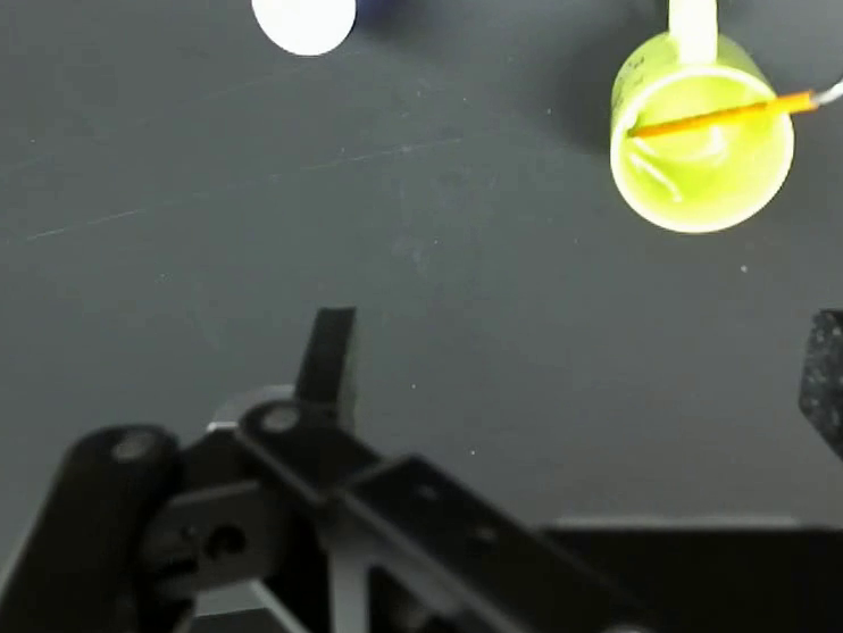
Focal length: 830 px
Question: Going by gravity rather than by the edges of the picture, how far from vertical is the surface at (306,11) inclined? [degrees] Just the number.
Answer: 88

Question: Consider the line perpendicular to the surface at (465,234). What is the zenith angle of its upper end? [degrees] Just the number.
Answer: 0

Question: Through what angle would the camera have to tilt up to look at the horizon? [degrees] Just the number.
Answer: 57

